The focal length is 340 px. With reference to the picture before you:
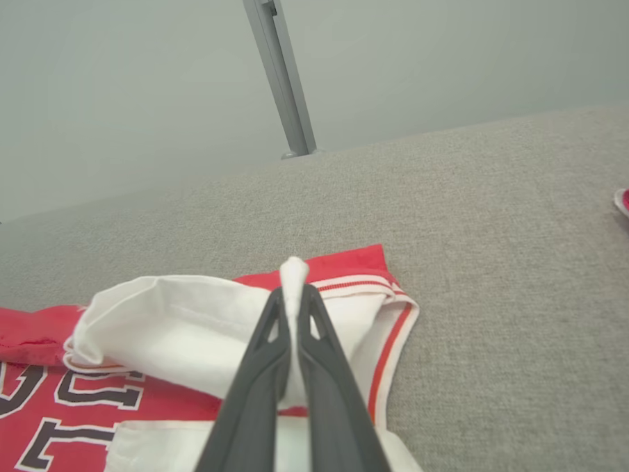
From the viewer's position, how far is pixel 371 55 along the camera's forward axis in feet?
1.903

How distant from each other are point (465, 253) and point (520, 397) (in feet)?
0.272

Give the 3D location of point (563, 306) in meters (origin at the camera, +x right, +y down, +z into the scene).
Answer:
(0.110, 0.032, 0.157)

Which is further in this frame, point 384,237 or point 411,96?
point 411,96

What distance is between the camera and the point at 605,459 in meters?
0.111

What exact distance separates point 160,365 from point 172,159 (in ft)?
2.370

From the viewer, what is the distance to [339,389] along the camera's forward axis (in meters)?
0.066

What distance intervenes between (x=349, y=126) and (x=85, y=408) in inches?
23.71

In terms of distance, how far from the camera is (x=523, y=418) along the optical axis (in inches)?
4.93

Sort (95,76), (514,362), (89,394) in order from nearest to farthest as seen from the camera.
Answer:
(514,362)
(89,394)
(95,76)

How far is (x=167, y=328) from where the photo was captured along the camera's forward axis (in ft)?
0.434

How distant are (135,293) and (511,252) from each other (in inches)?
7.30

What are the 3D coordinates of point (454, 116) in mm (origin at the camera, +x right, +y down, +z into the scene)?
(236, -203, 620)

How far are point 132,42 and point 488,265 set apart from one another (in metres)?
0.709

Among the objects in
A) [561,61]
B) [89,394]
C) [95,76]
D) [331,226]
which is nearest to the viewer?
[89,394]

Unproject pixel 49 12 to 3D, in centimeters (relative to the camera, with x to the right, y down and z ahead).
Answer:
(-48.2, -40.8, 60.0)

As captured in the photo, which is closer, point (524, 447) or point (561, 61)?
point (524, 447)

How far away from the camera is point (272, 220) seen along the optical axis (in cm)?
27.0

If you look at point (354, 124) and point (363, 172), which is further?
point (354, 124)

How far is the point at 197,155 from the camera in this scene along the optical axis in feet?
2.454

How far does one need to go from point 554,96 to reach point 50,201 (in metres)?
1.153

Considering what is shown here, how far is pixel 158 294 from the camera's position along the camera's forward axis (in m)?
0.133

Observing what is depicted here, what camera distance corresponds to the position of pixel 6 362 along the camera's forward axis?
0.650ft
